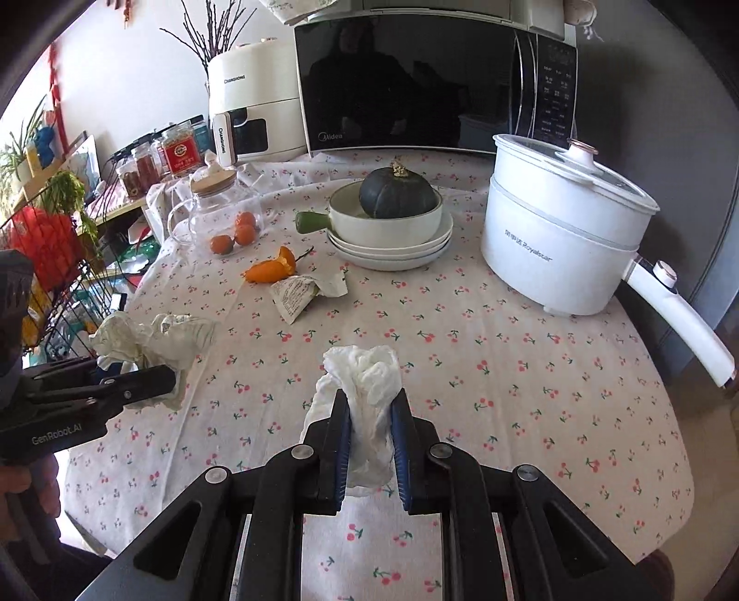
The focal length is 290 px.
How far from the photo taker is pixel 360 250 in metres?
0.325

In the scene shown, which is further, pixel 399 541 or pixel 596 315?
pixel 596 315

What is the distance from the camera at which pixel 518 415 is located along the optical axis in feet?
0.714

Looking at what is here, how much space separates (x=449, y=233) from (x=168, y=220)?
44.7 centimetres

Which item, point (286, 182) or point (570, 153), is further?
point (286, 182)

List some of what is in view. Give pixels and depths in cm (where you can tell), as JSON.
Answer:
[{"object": "white crumpled tissue", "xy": [367, 398], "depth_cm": 10.9}, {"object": "microwave", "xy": [416, 79]}]

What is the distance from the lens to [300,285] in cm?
31.5

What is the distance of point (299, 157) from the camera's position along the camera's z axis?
505 millimetres

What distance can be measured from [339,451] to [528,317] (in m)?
0.299

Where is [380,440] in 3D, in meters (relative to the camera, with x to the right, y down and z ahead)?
(0.004, 0.044, 0.103)

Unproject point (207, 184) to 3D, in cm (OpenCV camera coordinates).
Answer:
(-26.1, -22.3, 35.6)

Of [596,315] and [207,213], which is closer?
[596,315]

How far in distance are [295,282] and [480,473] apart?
291mm

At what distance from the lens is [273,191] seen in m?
0.484

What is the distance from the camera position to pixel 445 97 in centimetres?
32.0

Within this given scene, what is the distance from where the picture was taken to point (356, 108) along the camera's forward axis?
1.139 feet

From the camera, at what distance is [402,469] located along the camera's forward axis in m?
0.072

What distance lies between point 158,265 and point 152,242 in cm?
32.3
